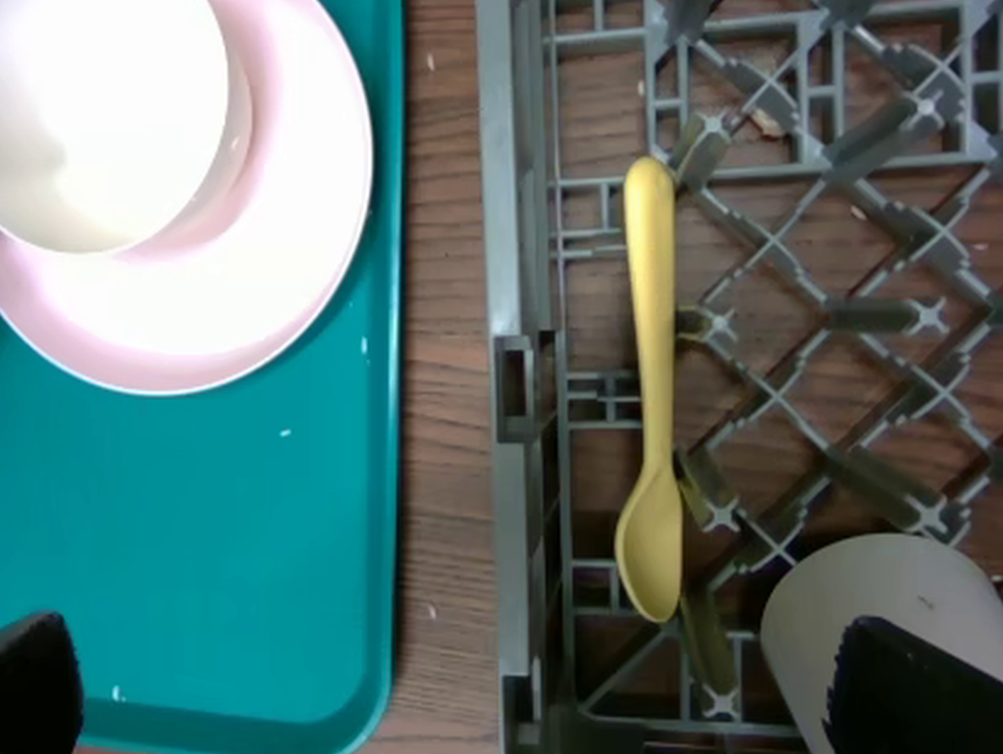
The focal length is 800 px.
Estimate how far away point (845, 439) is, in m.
0.290
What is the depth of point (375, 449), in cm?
32.5
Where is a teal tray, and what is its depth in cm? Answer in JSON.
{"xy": [6, 493], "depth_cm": 36.6}
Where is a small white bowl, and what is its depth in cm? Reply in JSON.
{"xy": [99, 113], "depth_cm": 33.9}
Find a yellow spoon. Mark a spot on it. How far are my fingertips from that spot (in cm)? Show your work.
Where the fingertips would meet: at (451, 657), depth ≈ 9.5 cm
Yellow spoon: at (651, 512), depth ≈ 26.0 cm
Ahead = object depth - fingertip depth = 26.0 - 9.5 = 16.5 cm
Right of the fingertips ≈ 6.6 cm
Down from the fingertips ≈ 1.3 cm
Straight-line distance = √(ahead² + right² + down²) = √(16.5² + 6.6² + 1.3²) = 17.8 cm
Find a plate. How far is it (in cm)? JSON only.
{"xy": [157, 319], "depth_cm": 34.1}
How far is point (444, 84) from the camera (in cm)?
31.4
